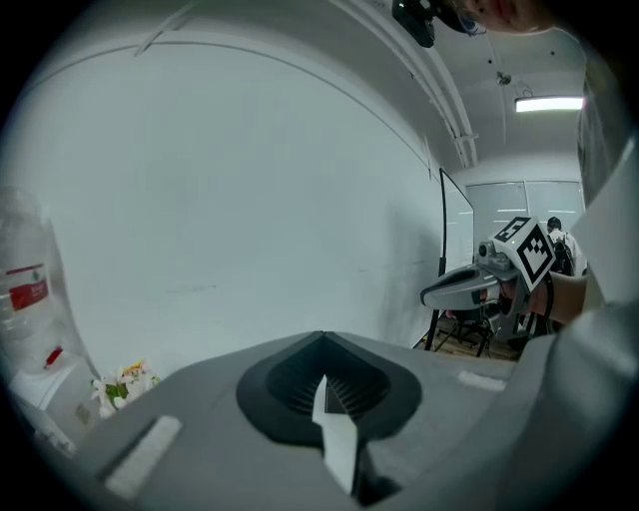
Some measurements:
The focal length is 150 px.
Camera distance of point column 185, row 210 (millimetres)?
Approximately 341 millimetres
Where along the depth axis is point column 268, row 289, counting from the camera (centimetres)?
Approximately 50.5 centimetres
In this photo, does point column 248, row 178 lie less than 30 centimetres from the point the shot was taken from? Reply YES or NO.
NO
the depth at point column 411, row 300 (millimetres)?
Approximately 1190 millimetres
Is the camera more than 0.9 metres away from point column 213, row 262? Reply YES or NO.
NO
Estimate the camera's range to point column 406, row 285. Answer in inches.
Approximately 43.3 inches
